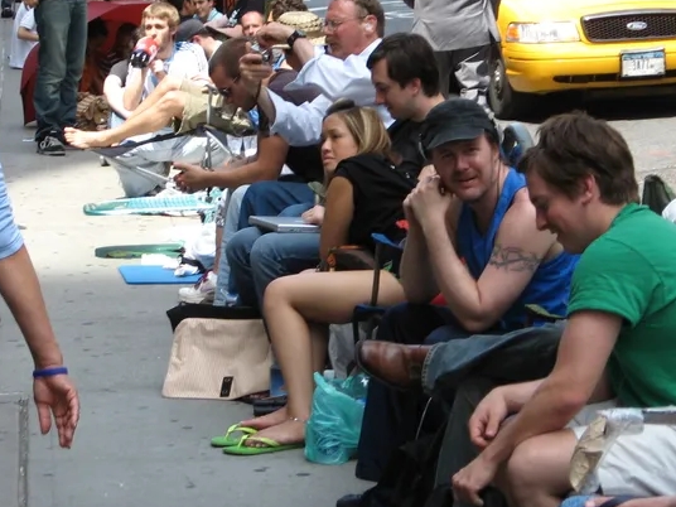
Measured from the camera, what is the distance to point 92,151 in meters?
12.0

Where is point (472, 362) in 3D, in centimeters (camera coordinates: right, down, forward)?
(37, 30, 500)

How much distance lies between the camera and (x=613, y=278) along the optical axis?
4328 millimetres

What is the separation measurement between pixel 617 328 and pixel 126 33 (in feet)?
33.4

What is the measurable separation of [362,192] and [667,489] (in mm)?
2514

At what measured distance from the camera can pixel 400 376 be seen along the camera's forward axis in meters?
5.44

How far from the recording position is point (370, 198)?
650cm

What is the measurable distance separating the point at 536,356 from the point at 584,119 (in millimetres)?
713

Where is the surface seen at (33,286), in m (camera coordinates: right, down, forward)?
(-0.63, 0.07, 3.77)

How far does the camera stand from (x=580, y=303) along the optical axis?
433 cm

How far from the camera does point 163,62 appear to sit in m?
12.1

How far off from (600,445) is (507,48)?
9.99m

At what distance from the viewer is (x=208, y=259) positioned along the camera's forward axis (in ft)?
29.9

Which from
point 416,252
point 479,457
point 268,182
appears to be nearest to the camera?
point 479,457

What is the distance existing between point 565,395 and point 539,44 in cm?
971

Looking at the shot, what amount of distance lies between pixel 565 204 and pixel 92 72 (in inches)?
394

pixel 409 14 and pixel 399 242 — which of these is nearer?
pixel 399 242

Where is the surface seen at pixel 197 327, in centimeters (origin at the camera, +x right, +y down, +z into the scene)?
(-54, 28, 700)

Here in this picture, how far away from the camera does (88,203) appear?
11143mm

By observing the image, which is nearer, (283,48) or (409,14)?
(283,48)

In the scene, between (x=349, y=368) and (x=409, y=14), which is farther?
(x=409, y=14)

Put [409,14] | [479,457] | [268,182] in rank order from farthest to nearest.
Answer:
[409,14]
[268,182]
[479,457]

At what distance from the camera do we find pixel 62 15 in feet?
40.5
